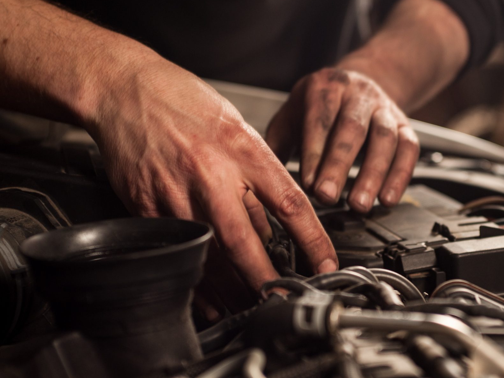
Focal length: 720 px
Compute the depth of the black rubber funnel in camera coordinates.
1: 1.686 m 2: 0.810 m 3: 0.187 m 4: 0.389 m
4: 0.389 m
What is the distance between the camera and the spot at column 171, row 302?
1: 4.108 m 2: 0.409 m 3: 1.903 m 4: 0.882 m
2: 0.409 m
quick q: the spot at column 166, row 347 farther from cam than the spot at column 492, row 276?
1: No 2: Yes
1: No
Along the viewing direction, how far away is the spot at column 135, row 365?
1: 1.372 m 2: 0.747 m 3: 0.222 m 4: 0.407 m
4: 0.407 m
